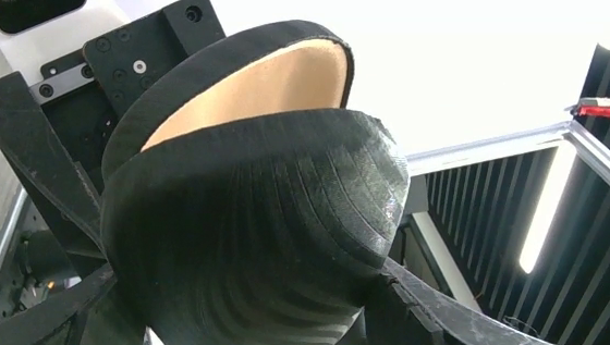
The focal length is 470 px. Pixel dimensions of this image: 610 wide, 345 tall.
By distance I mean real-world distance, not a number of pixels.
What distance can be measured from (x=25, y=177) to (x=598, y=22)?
3.033 ft

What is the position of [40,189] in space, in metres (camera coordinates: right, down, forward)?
(-0.104, 0.007, 0.176)

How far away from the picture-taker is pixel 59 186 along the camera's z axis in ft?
0.569

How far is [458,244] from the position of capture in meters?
4.090

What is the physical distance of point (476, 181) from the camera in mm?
3661

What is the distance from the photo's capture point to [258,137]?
0.290 feet

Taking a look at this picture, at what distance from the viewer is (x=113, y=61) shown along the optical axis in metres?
0.207

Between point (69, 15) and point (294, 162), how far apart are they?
181mm

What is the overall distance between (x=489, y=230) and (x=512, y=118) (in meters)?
2.846

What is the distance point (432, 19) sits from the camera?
77.5 centimetres

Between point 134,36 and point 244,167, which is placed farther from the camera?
point 134,36

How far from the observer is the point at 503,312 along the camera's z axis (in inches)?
139.91

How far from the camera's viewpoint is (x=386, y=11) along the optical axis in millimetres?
750

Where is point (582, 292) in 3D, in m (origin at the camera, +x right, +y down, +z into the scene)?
(1.519, 0.663, 2.680)

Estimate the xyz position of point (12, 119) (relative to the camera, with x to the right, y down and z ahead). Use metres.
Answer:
(-0.117, -0.021, 0.178)

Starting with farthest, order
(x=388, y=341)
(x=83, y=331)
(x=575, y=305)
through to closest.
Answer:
(x=575, y=305), (x=388, y=341), (x=83, y=331)

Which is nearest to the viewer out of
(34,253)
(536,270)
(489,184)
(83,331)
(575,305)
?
(83,331)

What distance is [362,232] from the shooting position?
0.100 metres

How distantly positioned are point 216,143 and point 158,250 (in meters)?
0.026

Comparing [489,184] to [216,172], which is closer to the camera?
[216,172]

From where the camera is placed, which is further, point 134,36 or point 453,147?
point 453,147

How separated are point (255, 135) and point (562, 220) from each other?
3053 mm

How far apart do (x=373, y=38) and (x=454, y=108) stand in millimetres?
231
